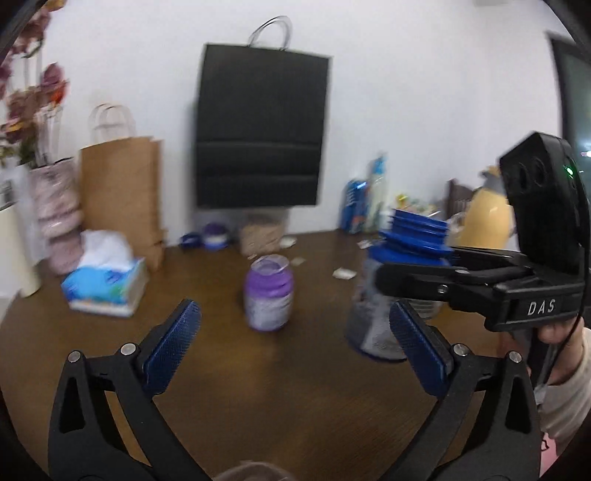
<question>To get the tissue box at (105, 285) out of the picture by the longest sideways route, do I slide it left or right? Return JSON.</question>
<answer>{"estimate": "right"}</answer>
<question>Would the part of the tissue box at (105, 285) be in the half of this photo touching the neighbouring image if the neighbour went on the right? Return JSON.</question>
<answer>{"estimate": "no"}</answer>
